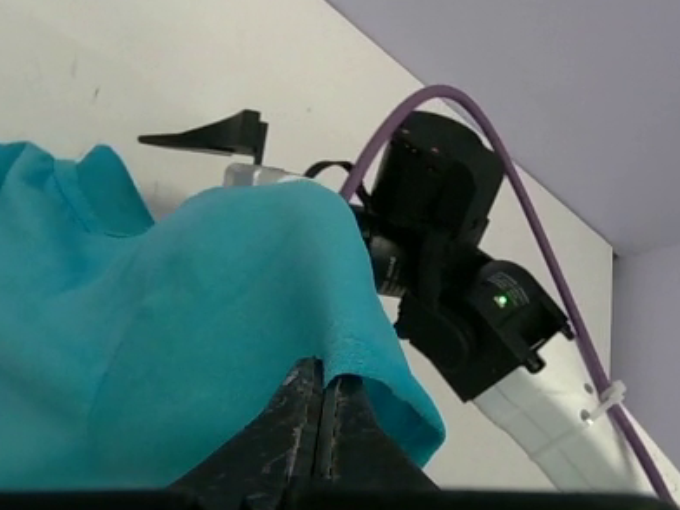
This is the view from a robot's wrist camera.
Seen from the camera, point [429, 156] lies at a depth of 38.9cm.
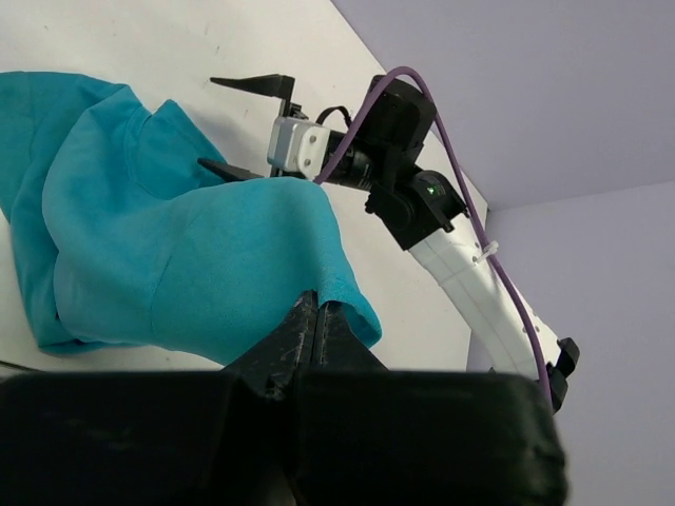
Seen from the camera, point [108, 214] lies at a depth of 35.2cm.
